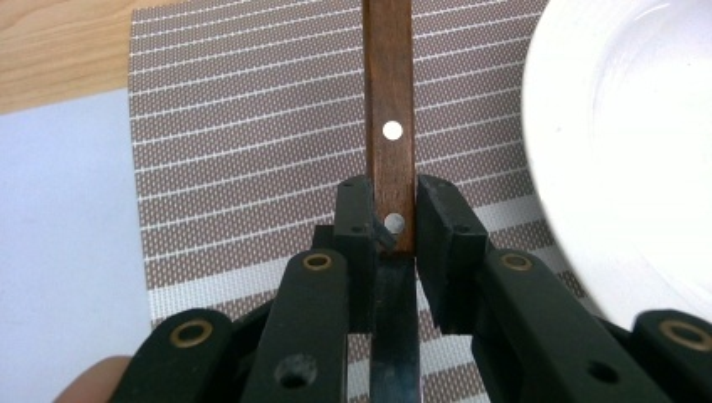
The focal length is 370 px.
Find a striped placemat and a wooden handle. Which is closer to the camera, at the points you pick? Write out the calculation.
Striped placemat: pixel (246, 74), depth ≈ 17.0 cm
Wooden handle: pixel (382, 165), depth ≈ 9.7 cm
Comparison: 9.7 < 17.0
Closer to the camera: wooden handle
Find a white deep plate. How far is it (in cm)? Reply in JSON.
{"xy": [617, 101], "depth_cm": 15.5}
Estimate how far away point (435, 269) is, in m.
0.081
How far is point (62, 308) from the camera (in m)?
0.140
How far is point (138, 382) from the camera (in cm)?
4.8
